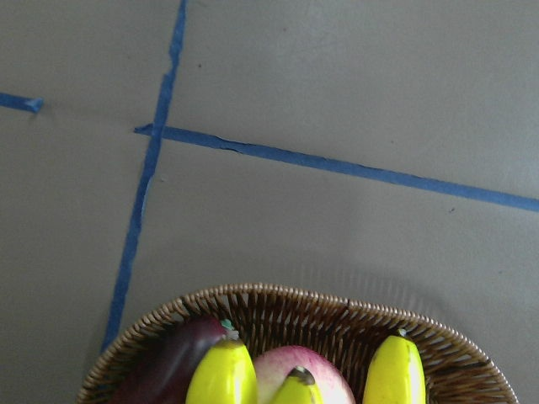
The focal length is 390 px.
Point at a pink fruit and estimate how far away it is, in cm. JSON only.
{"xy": [275, 362], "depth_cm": 25.0}
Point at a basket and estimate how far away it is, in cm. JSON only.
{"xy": [272, 316], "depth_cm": 27.8}
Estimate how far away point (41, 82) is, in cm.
29.9
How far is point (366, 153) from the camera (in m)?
0.32
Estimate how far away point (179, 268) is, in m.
0.30
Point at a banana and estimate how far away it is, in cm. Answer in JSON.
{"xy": [396, 378], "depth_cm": 24.0}
